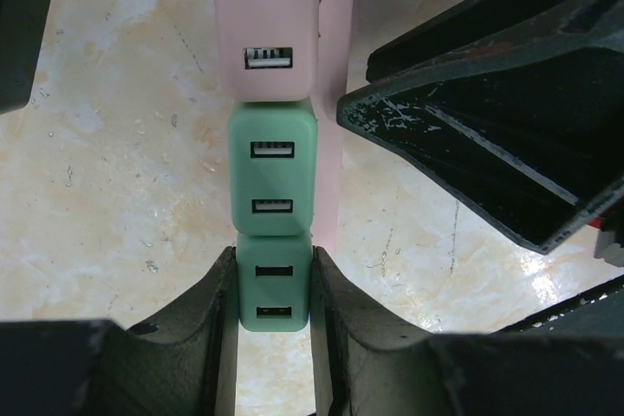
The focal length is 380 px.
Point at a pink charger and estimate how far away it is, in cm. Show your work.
Pixel: (266, 29)
Opposite edges: (218, 51), (316, 51)
Size in pixels = 316 - 218 = 98 px
True size ≈ 2.5 cm
Distance from the camera = focal length * true size / size in pixels = 380 * 2.5 / 98 = 9.7 cm
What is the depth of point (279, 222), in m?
0.117
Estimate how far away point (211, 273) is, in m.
0.113
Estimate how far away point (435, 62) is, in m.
0.101
